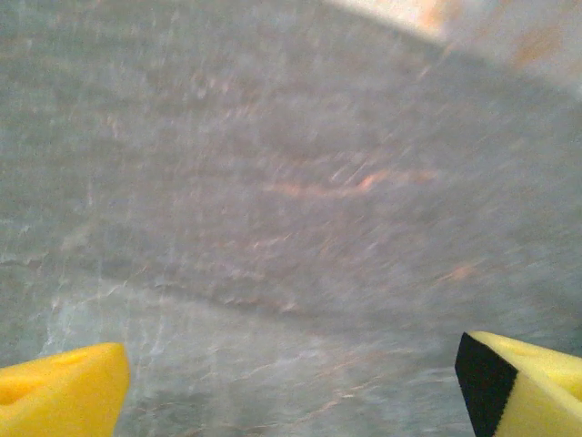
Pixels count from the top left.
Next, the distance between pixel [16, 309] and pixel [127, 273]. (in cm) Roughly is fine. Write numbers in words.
Seven centimetres
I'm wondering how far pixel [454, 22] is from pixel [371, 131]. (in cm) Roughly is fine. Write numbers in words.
Twenty-three centimetres
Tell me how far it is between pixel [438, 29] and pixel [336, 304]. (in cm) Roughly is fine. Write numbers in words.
Forty-one centimetres
